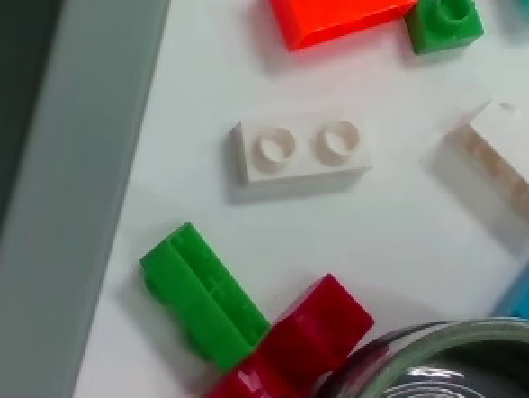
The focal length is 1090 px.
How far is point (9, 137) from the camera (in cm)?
26.3
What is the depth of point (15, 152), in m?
0.26
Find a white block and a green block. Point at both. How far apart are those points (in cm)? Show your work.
White block: pixel (315, 143), depth: about 26.7 cm
Green block: pixel (186, 278), depth: about 25.1 cm
Difference in the image plane: about 4.3 cm
Depth difference = 26.7 - 25.1 = 1.6 cm
Straight-line distance = sqrt(difference in the image plane^2 + depth difference^2) = sqrt(4.3^2 + 1.6^2) = 4.6 cm
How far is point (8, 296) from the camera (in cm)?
10.6
